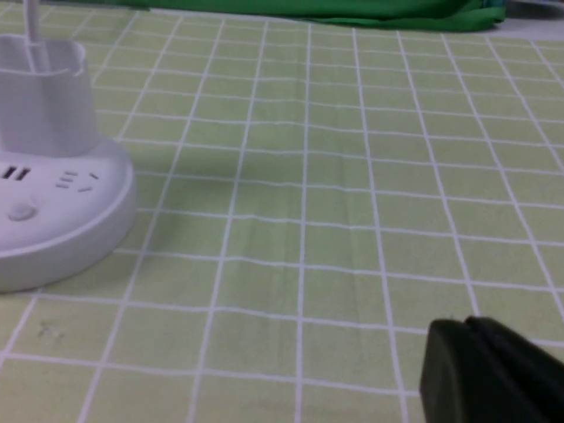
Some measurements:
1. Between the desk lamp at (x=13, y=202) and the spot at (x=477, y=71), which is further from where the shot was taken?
the spot at (x=477, y=71)
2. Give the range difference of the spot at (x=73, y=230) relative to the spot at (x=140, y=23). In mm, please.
-304 millimeters
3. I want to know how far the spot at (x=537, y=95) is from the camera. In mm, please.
512 millimeters
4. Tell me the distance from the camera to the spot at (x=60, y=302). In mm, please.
285 millimeters
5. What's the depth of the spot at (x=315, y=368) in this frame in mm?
265 millimeters
